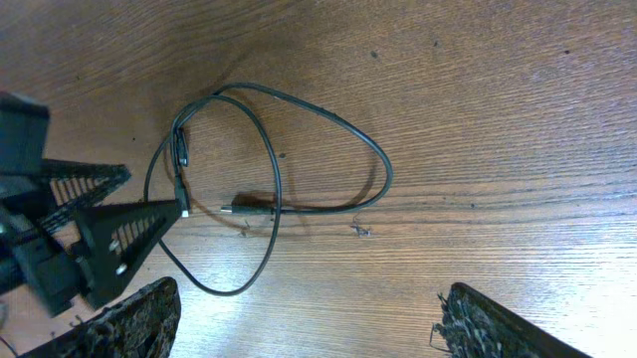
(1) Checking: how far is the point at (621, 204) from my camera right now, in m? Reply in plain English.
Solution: The distance from the camera to the point at (621, 204) is 0.18m.
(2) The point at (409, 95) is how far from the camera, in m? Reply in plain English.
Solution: The point at (409, 95) is at a depth of 0.22m.
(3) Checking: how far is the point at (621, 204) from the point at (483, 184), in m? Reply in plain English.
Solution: A straight line from the point at (621, 204) to the point at (483, 184) would be 0.07m long.
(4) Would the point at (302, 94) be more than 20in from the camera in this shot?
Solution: No.
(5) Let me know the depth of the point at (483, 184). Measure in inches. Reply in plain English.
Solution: In camera coordinates, the point at (483, 184) has a depth of 8in.
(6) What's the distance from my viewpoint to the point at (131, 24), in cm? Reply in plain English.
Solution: The point at (131, 24) lies at roughly 30cm from the camera.
